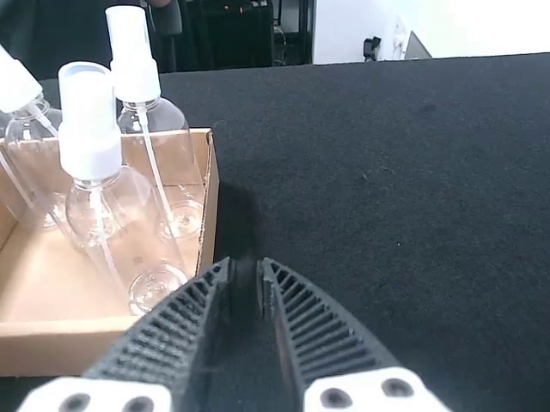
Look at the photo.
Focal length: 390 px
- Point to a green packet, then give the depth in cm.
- not found
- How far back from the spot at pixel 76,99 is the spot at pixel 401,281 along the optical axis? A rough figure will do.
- about 9 cm
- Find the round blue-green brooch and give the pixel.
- not visible
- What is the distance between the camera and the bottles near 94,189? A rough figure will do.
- about 16 cm
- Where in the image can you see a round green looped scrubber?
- no round green looped scrubber in this image
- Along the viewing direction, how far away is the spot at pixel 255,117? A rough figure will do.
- about 35 cm
